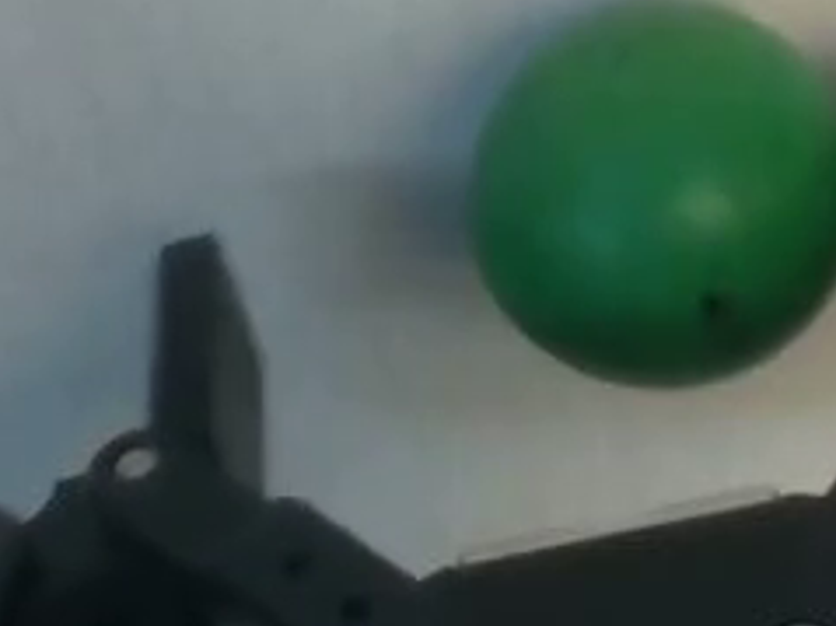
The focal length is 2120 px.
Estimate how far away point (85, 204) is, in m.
0.271
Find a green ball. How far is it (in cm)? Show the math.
Location: (662, 190)
Endpoints: (558, 354), (774, 31)
Size in pixels = sqrt((774 - 558)^2 + (354 - 31)^2) = 389 px
Real size: about 4.2 cm
Distance from the camera = focal length * real size / size in pixels = 2120 * 4.2 / 389 = 22.9 cm
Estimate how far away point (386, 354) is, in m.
0.286
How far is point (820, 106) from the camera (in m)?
0.230
